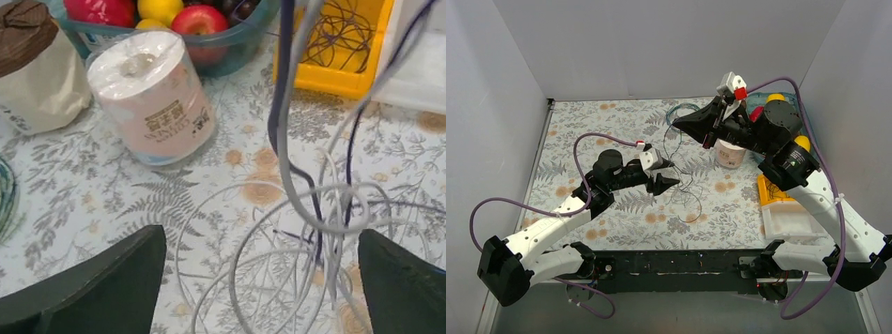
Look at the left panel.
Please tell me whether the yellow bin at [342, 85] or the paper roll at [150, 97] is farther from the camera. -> The yellow bin.
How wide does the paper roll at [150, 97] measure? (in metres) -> 0.099 metres wide.
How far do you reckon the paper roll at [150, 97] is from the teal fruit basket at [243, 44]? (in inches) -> Around 7.0 inches, point to point.
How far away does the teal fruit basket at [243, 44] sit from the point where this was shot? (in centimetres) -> 53.3 centimetres from the camera.
